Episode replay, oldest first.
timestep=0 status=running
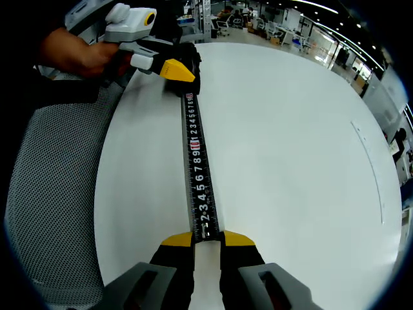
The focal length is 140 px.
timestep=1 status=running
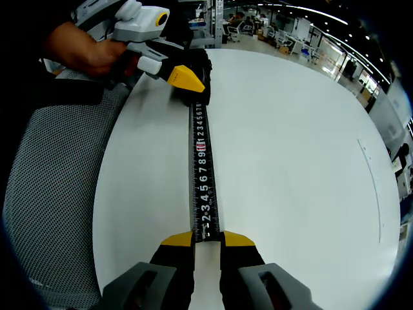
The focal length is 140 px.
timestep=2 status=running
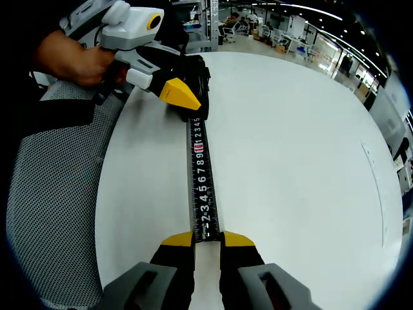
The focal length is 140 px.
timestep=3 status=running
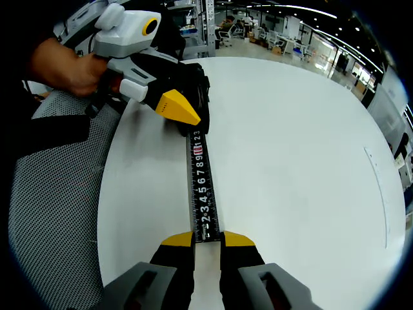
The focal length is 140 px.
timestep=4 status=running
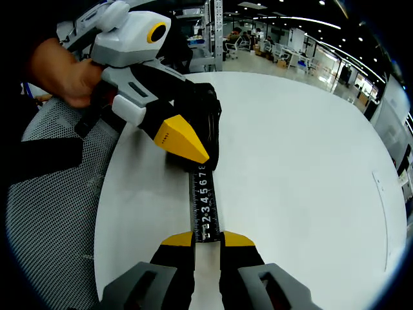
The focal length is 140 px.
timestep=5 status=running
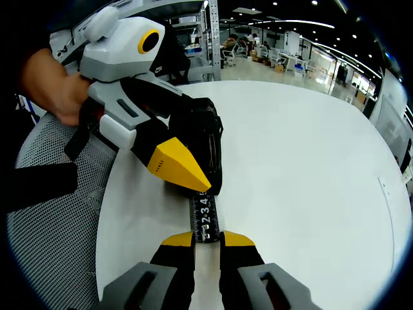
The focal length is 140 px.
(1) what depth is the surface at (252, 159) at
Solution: I'd say 18.1 cm.
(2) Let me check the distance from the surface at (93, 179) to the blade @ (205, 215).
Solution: About 20.0 cm.
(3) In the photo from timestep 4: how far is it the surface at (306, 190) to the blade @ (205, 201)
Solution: Looks like 13.6 cm.
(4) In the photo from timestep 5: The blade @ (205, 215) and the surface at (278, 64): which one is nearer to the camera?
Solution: Should be the blade @ (205, 215).
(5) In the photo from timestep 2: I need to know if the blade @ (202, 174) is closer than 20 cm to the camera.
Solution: Yes
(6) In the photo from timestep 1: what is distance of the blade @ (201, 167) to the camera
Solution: Somewhere near 13.6 cm.
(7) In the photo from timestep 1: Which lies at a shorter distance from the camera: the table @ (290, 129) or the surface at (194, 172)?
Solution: That would be the surface at (194, 172).
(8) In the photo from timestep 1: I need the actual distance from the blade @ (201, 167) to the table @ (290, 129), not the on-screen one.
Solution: 16.0 cm or so.
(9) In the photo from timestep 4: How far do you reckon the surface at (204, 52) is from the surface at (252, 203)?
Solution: Somewhere around 149.8 cm.
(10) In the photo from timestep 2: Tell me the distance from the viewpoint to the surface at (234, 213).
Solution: Approximately 13.6 cm.
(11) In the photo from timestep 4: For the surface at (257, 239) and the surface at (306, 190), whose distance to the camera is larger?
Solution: The surface at (306, 190) is the more distant one.
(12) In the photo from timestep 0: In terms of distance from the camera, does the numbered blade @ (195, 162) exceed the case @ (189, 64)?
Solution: No
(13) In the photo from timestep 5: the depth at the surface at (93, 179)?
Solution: Roughly 17.1 cm.
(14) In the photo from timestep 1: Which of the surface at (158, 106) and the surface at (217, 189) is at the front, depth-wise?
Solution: The surface at (217, 189), I think.
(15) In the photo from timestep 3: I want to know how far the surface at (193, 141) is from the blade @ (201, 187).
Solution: I'd say 6.2 cm.
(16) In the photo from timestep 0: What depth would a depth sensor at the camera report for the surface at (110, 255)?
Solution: The surface at (110, 255) sits about 11.0 cm away.
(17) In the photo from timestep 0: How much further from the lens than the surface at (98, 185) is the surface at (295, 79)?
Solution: Roughly 9.7 cm.
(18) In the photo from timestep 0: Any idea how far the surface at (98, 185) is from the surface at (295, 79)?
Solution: The distance is about 46.3 cm.
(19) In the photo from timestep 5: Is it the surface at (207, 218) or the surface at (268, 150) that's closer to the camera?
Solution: The surface at (207, 218) is the nearer one.
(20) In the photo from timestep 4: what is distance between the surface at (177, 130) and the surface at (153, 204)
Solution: approx 9.0 cm
